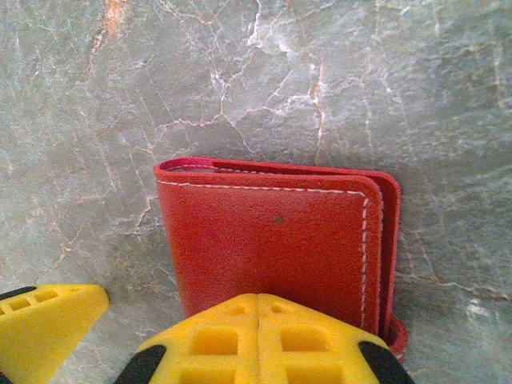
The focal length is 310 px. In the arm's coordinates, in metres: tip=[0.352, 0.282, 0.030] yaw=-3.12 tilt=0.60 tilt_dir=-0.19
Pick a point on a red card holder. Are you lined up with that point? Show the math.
Red card holder: at (272, 241)
Going straight down, the gripper lands at: (287, 279)
Offset right in the picture: about 0.002 m
Offset up in the picture: about 0.022 m
Picture right, in the arm's axes = (cos(yaw), sin(yaw)) = (cos(-3.12), sin(-3.12)) = (-1.000, -0.022)
Picture up, in the arm's axes = (-sin(yaw), cos(yaw)) = (0.022, -1.000)
Move = offset right * picture right + offset up * picture up = 0.002 * (-1.000, -0.022) + 0.022 * (0.022, -1.000) = (-0.002, -0.022) m
New position = tip + move = (0.352, 0.282) + (-0.002, -0.022) = (0.350, 0.260) m
Length of the move = sqrt((-0.002)^2 + (-0.022)^2) = 0.022 m
Lined up (within 0.02 m)? 0.022 >= 0.02, so no
